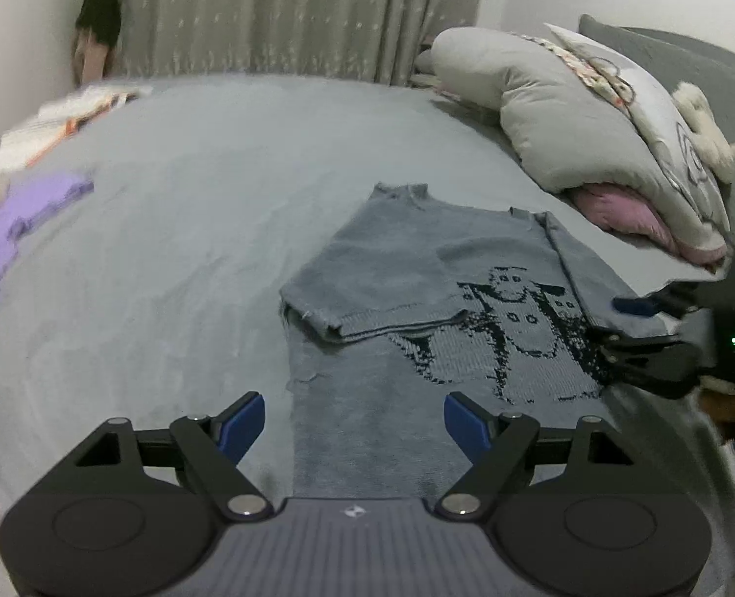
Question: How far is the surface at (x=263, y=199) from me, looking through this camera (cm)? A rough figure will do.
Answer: Estimated at 40 cm.

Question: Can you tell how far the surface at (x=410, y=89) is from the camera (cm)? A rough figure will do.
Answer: 124 cm, roughly.

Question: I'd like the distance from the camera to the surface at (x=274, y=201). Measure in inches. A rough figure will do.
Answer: 16 in, roughly.

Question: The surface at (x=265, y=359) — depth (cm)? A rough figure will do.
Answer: It's roughly 24 cm from the lens.

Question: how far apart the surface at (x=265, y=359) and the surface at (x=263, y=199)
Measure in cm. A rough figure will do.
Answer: Around 23 cm.

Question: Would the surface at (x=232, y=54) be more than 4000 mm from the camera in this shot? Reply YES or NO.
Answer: NO

